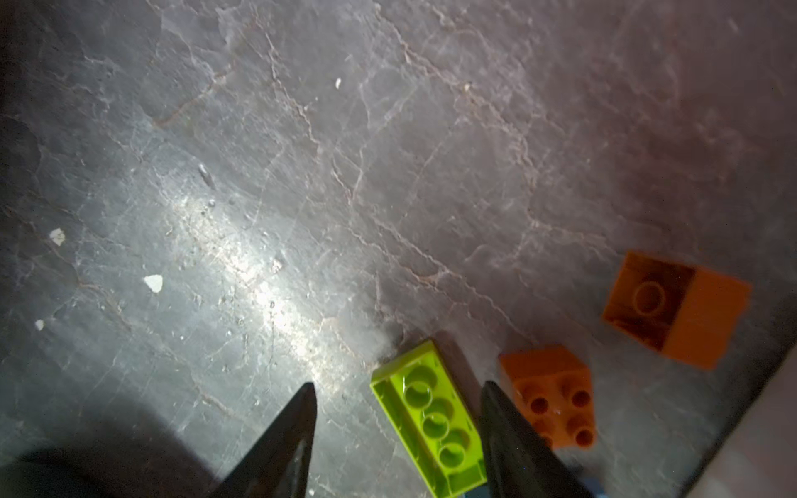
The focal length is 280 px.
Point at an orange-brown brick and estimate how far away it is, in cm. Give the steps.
Pixel: (676, 305)
Edges: (657, 351), (692, 266)
Span in pixels = √((692 − 657)² + (351 − 266)²) = 92 px
Actual span ≈ 3.1 cm
Depth = focal length × actual span ÷ span in pixels = 280 × 3.1 ÷ 92 = 9.4 cm
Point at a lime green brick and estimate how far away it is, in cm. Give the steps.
Pixel: (413, 388)
Edges: (401, 440), (465, 406)
Span in pixels = √((465 − 401)² + (440 − 406)²) = 72 px
Actual span ≈ 3.2 cm
Depth = focal length × actual span ÷ span in pixels = 280 × 3.2 ÷ 72 = 12.4 cm
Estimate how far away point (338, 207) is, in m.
0.125
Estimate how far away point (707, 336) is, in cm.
9.6
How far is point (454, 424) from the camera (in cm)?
13.0
